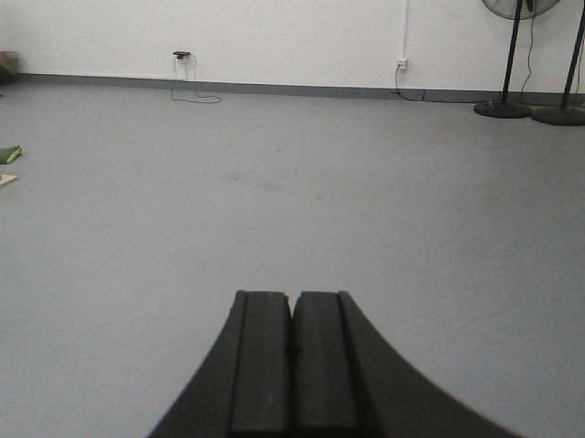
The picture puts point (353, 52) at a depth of three hundred eighty-nine centimetres.
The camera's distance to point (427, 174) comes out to two hundred forty-six centimetres.
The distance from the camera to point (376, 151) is two hundred eighty centimetres.
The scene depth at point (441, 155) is two hundred seventy-one centimetres.
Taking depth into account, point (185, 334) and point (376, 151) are one hundred seventy-eight centimetres apart.
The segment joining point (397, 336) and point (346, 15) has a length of three hundred eleven centimetres.
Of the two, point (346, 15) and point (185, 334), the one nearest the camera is point (185, 334).
